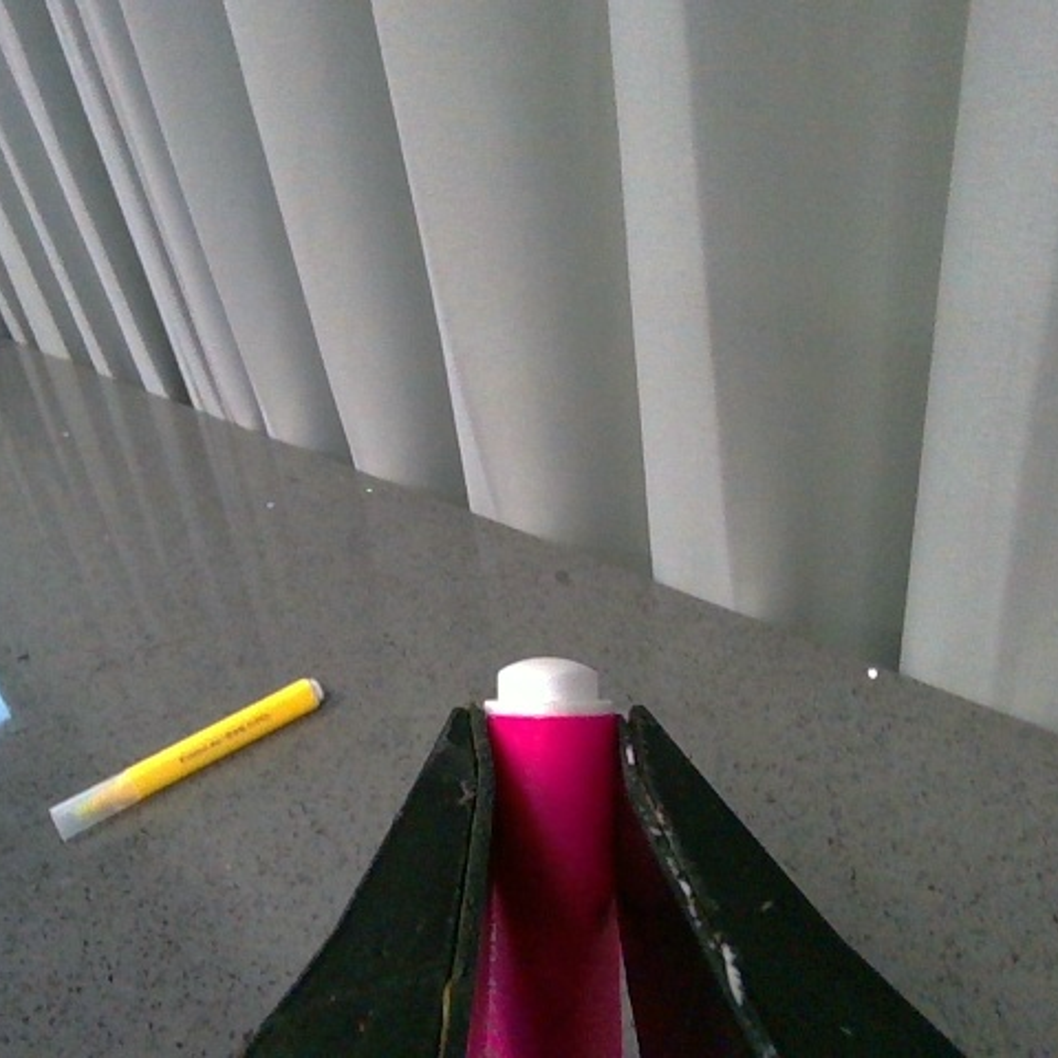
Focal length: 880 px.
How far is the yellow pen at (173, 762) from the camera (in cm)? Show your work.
Physical span ≈ 13.5 cm
Opposite edges: (55, 825), (321, 686)
Span in pixels = sqrt((321 - 55)^2 + (825 - 686)^2) = 300 px
Distance = focal length * physical span / span in pixels = 880 * 13.5 / 300 = 39.6 cm
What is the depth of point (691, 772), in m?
0.084
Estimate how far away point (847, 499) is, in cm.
43.0
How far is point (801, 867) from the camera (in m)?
0.321
